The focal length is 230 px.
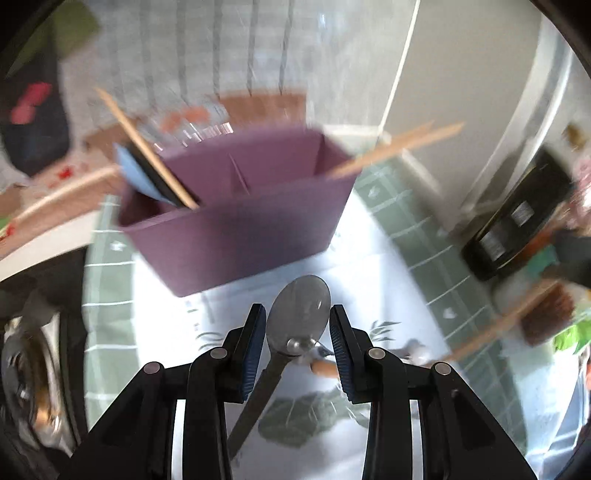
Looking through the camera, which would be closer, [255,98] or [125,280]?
[125,280]

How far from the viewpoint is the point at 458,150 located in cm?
21.6

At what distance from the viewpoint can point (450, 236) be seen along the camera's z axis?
0.259 m

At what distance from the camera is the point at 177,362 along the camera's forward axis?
16.0cm

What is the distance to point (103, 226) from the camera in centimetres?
20.9

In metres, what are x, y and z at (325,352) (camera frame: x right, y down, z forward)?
(0.025, 0.090, 0.184)

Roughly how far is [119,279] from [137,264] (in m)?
0.028

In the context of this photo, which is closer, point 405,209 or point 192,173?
point 192,173

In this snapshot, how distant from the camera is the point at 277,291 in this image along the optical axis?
8.40 inches

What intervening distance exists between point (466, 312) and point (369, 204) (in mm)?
196

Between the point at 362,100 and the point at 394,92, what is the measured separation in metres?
0.062

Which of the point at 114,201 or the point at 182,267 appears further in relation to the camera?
the point at 114,201

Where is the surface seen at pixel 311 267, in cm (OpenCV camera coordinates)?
(1.5, 1.9, 23.2)

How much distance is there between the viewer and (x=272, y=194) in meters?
0.142

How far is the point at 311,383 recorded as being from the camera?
167 millimetres

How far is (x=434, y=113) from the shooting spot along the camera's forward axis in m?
0.227

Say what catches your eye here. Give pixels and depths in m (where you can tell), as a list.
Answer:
- purple caddy (236, 236): 0.160 m
- black spoon (299, 310)

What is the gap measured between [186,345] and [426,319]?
0.242 meters
